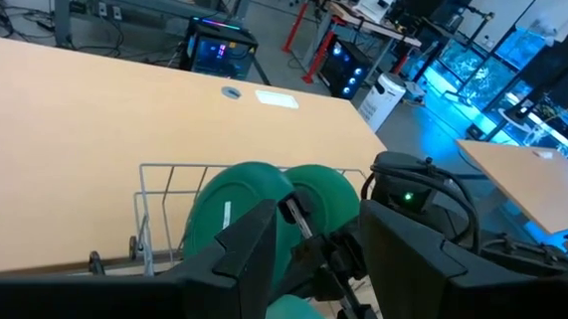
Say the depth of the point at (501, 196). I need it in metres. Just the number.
2.11
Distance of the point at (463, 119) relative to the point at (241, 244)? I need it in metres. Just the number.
4.83
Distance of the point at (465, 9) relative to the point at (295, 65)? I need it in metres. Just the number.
2.38
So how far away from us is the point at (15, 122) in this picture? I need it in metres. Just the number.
0.71
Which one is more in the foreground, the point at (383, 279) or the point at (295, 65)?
point at (383, 279)
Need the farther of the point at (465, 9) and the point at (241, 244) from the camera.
point at (465, 9)
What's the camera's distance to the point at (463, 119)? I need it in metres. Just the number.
4.23
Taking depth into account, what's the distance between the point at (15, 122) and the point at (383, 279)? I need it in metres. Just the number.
0.88
